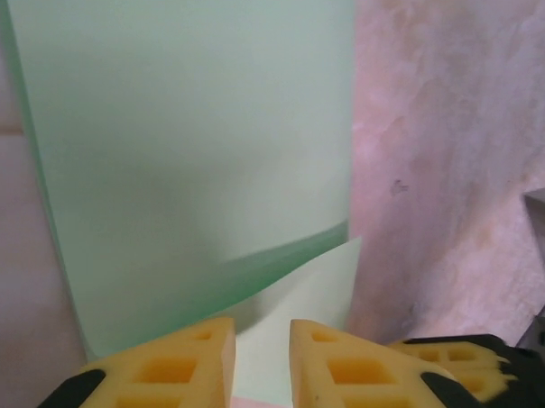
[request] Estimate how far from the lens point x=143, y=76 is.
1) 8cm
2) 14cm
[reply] 1)
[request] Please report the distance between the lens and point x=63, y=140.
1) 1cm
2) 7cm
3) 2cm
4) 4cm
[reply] 2)
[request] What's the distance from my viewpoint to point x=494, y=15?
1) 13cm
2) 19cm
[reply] 2)
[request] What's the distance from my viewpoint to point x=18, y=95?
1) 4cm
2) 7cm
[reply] 2)
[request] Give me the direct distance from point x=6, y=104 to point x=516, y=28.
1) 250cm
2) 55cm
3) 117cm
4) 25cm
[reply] 4)
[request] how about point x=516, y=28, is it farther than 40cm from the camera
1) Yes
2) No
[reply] 2)
